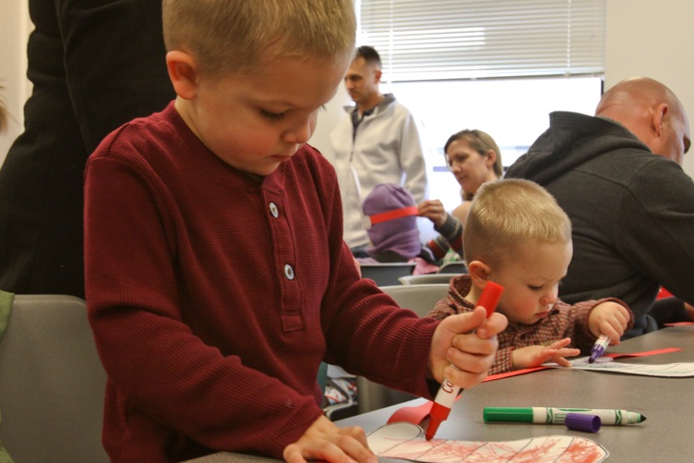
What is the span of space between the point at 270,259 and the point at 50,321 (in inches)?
17.2

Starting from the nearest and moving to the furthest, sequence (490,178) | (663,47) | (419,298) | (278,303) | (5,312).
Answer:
(278,303) → (5,312) → (419,298) → (490,178) → (663,47)

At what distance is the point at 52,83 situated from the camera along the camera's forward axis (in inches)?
53.7

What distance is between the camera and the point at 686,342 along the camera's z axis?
1.88 m

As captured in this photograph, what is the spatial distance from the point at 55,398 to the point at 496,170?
12.6 ft

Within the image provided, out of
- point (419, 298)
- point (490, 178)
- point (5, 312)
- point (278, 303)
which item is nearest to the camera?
point (278, 303)

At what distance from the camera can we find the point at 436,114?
6.62 metres

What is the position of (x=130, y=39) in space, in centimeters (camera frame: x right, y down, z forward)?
(-30, -27, 127)

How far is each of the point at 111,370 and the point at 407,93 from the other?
598cm

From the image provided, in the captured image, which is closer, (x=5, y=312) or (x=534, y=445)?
(x=534, y=445)

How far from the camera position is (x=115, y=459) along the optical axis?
3.21ft

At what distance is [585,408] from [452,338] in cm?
17

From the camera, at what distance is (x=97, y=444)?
4.43 feet

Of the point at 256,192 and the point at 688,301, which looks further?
the point at 688,301

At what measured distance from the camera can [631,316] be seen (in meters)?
1.88

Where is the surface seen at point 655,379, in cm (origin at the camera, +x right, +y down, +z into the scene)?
(44, 21, 130)

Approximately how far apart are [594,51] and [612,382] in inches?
207

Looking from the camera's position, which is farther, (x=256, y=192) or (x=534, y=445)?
(x=256, y=192)

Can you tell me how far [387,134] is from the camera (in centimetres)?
572

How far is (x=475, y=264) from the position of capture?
1.68 metres

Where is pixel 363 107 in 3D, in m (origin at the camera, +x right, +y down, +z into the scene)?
(0.10, -0.78, 5.76)

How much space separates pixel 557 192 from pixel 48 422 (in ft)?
4.42

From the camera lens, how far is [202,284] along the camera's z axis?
3.18ft
